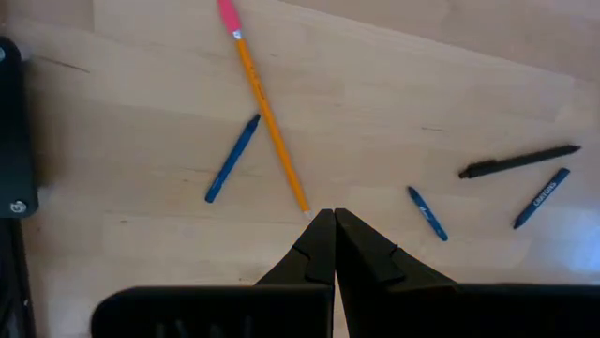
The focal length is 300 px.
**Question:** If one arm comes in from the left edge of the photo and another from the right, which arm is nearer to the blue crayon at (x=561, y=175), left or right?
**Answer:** right

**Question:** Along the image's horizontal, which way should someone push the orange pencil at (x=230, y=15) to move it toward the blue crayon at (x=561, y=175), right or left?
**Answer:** right

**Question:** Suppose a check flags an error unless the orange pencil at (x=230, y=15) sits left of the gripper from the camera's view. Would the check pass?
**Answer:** yes

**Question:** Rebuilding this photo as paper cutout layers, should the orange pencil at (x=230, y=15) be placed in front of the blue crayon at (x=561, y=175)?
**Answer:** yes

